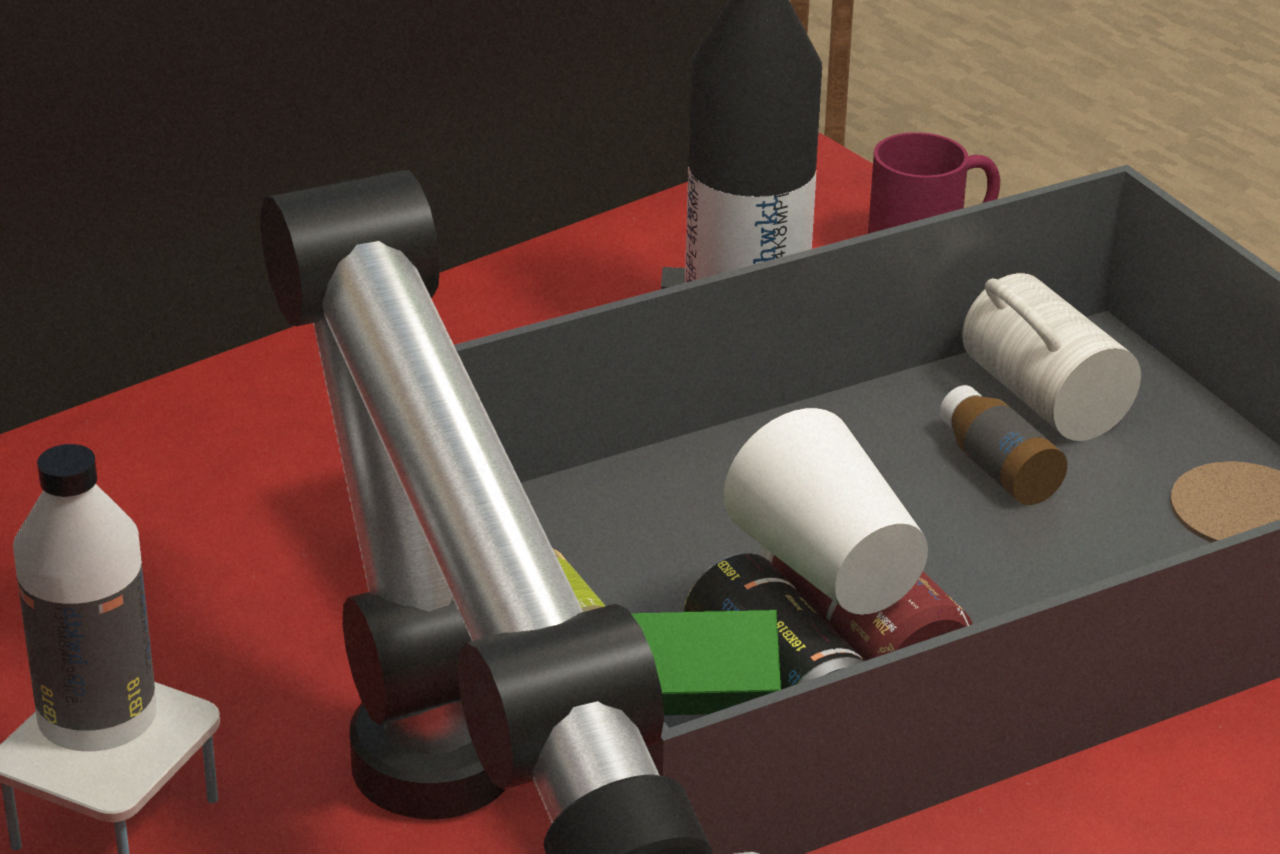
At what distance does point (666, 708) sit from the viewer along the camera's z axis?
5.151 ft

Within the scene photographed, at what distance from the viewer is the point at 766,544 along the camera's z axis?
162.2cm

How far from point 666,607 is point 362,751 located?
25.0 centimetres

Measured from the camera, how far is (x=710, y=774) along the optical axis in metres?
1.472

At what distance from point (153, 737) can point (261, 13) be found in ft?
2.238

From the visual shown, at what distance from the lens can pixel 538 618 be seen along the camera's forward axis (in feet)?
4.418

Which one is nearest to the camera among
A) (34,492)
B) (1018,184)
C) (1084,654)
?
(1084,654)

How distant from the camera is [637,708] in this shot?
4.365 feet

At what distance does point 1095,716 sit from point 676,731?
0.977 feet

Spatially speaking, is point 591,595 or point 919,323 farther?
point 919,323

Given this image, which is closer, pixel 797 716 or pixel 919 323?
pixel 797 716

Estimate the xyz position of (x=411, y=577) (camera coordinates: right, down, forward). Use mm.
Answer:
(-126, 83, 1516)

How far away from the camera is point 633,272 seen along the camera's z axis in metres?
2.069

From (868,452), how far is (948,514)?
3.37 inches

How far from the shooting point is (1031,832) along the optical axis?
156.3cm

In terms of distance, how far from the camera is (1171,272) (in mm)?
1945

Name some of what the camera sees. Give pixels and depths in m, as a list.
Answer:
- bottle (1004, 445): 1.814 m
- cup (825, 511): 1.577 m

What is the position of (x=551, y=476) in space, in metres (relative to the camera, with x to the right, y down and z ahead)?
(-0.059, 0.033, 1.841)
